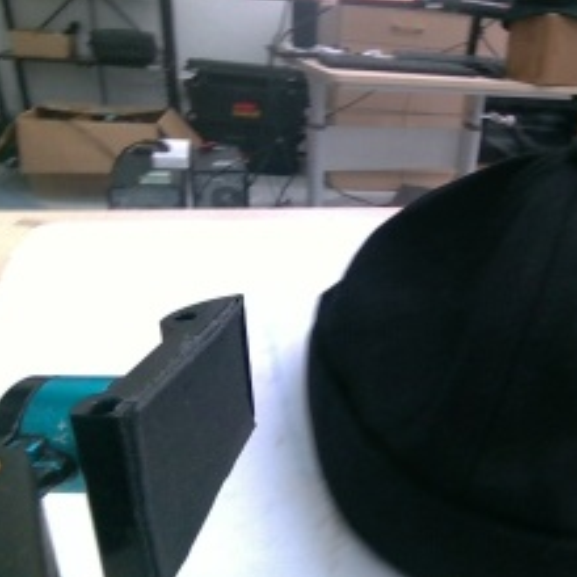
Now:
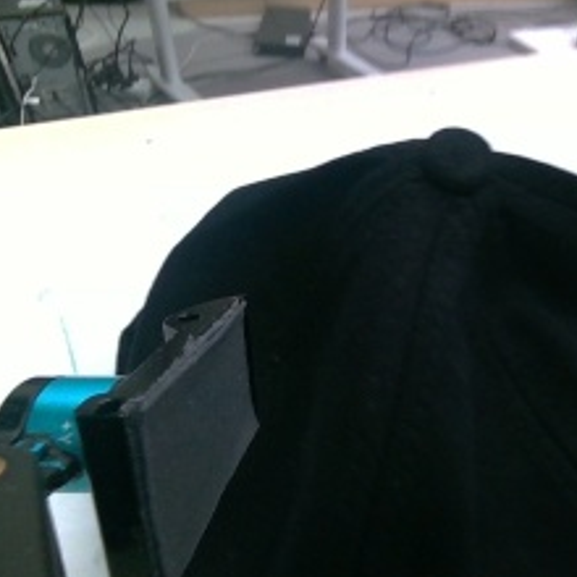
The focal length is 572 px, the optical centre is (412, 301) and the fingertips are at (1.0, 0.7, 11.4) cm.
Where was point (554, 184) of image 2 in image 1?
out of view
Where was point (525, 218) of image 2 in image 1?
out of view
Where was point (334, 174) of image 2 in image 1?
[499, 169]
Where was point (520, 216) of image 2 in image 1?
out of view
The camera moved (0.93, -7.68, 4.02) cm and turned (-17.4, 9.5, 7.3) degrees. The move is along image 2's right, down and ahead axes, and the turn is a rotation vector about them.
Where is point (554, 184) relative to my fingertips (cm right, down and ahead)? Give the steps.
In image 1: out of view, so can't triangulate
Depth by eye ~ 14.7 cm
Right of the camera = (x - centre x) * depth / focal length = (554 - 412) * 14.7 / 572 = 3.6 cm
Down from the camera = (y - centre y) * depth / focal length = (184 - 301) * 14.7 / 572 = -3.0 cm
From the fingertips = (right, down, depth) - fingertips = (3.6, -3.0, 14.7) - (1.0, 0.7, 11.4) = (2.6, -3.7, 3.3) cm
Is that point where the fingertips would close? no
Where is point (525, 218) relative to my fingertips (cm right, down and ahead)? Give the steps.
In image 1: out of view, so can't triangulate
Depth by eye ~ 14.3 cm
Right of the camera = (x - centre x) * depth / focal length = (525 - 412) * 14.3 / 572 = 2.8 cm
Down from the camera = (y - centre y) * depth / focal length = (218 - 301) * 14.3 / 572 = -2.1 cm
From the fingertips = (right, down, depth) - fingertips = (2.8, -2.1, 14.3) - (1.0, 0.7, 11.4) = (1.8, -2.8, 2.9) cm
Is that point where the fingertips would close? no
